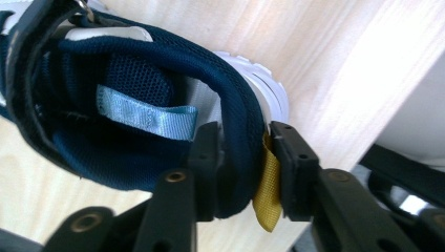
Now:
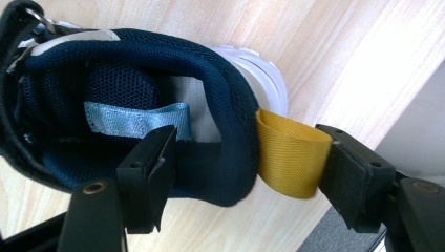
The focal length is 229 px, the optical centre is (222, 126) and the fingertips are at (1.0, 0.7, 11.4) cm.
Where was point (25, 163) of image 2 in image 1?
[37, 138]
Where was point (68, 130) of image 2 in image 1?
[76, 107]
